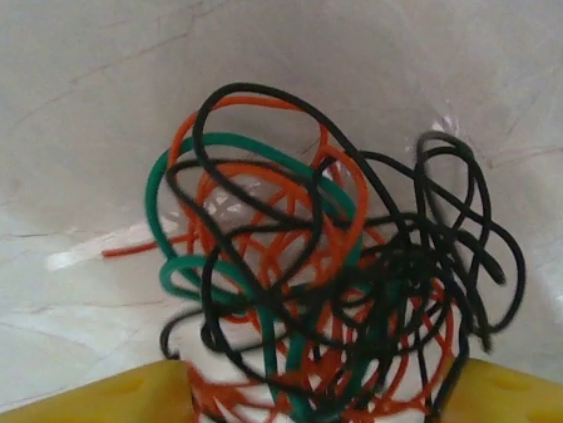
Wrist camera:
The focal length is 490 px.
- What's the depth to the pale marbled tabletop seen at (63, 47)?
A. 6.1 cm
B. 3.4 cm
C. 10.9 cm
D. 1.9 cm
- C. 10.9 cm
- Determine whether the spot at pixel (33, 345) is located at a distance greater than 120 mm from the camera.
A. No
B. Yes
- B. Yes
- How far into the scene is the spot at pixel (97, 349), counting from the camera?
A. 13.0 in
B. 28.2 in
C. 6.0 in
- C. 6.0 in
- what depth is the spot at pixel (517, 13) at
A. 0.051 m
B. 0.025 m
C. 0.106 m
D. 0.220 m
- C. 0.106 m
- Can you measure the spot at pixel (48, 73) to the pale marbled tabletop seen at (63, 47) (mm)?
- 7 mm
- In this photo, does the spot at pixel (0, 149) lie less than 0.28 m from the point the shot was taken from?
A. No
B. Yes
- B. Yes
